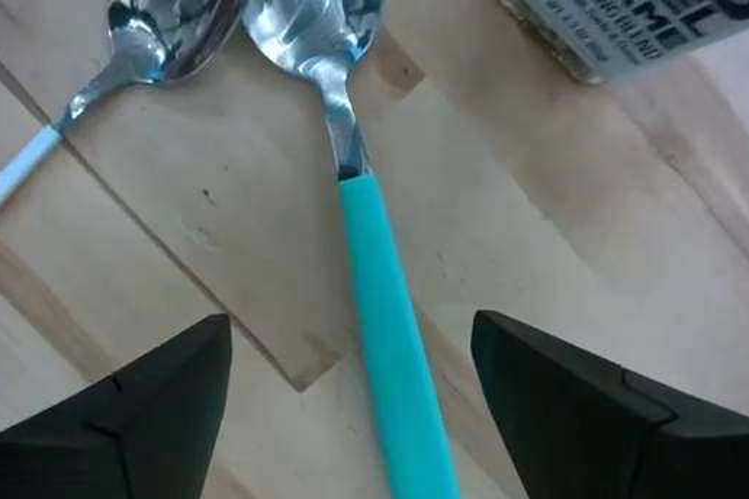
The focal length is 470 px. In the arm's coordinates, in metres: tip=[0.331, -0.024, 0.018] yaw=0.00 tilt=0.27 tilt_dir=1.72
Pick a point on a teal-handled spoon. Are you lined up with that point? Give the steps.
Teal-handled spoon: at (379, 319)
Where the gripper would land: (359, 320)
Offset right in the picture ~ 0.005 m
Offset up in the picture ~ 0.001 m
Picture right, in the arm's axes = (cos(yaw), sin(yaw)) = (cos(0.00), sin(0.00)) = (1.000, 0.000)
Picture up, in the arm's axes = (-sin(yaw), cos(yaw)) = (0.000, 1.000)
Move = offset right * picture right + offset up * picture up = 0.005 * (1.000, 0.000) + 0.001 * (0.000, 1.000) = (0.005, 0.001) m
Target = tip + move = (0.331, -0.024) + (0.005, 0.001) = (0.336, -0.023) m
Length of the move = sqrt(0.005**2 + 0.001**2) = 0.005 m
Lined up (within 0.02 m)? 0.005 < 0.02, so yes
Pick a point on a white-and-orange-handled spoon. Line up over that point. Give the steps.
White-and-orange-handled spoon: at (31, 153)
Where the gripper would land: (359, 320)
Offset right in the picture ~ -0.091 m
Offset up in the picture ~ 0.045 m
Picture right, in the arm's axes = (cos(yaw), sin(yaw)) = (cos(0.00), sin(0.00)) = (1.000, 0.000)
Picture up, in the arm's axes = (-sin(yaw), cos(yaw)) = (0.000, 1.000)
Move = offset right * picture right + offset up * picture up = -0.091 * (1.000, 0.000) + 0.045 * (0.000, 1.000) = (-0.091, 0.045) m
Target = tip + move = (0.331, -0.024) + (-0.091, 0.045) = (0.240, 0.021) m
Length of the move = sqrt((-0.091)**2 + 0.045**2) = 0.102 m
Lined up to begin with (within 0.02 m)? 0.102 >= 0.02, so no
